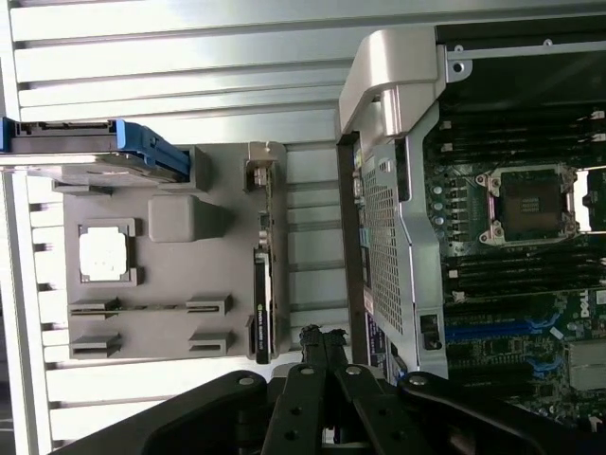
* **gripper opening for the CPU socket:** 8.1 cm
